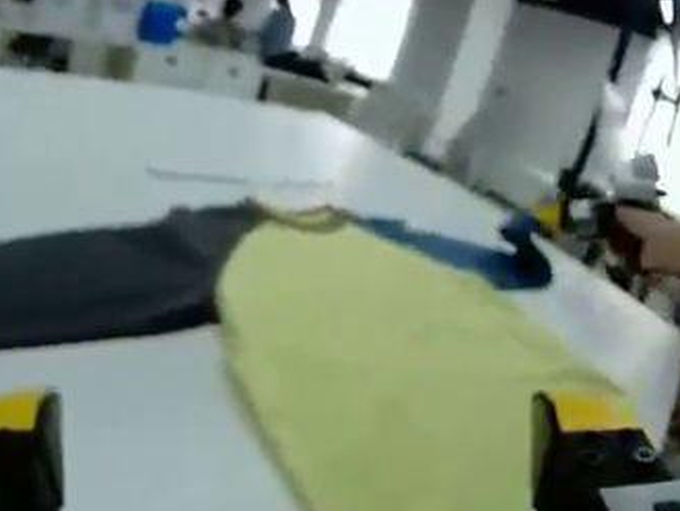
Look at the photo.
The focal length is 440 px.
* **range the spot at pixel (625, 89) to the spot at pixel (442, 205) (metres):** 4.2
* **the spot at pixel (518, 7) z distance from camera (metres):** 4.3
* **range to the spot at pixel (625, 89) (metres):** 3.6
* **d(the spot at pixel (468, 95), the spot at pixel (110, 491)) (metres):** 4.6
